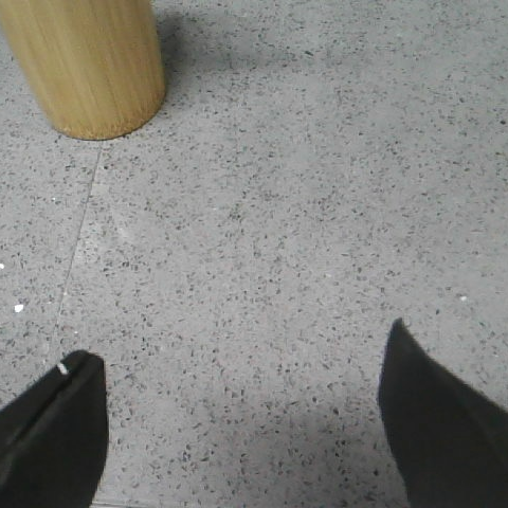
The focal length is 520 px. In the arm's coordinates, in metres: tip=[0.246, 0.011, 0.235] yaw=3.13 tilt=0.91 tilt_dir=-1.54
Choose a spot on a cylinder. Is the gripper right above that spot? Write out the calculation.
Cylinder: pixel (88, 55)
Where the gripper would land: (262, 470)
Offset right in the picture ≈ -0.076 m
Offset up in the picture ≈ 0.185 m
Picture right, in the arm's axes = (cos(yaw), sin(yaw)) = (cos(3.13), sin(3.13)) = (-1.000, 0.012)
Picture up, in the arm's axes = (-sin(yaw), cos(yaw)) = (-0.012, -1.000)
Move = offset right × picture right + offset up × picture up = -0.076 × (-1.000, 0.012) + 0.185 × (-0.012, -1.000) = (0.074, -0.186) m
Goal = tip + move = (0.246, 0.011) + (0.074, -0.186) = (0.320, -0.175) m
Length of the move = √(0.074² + (-0.186)²) = 0.200 m
Lined up (within 0.02 m)? 0.200 ≥ 0.02, so no
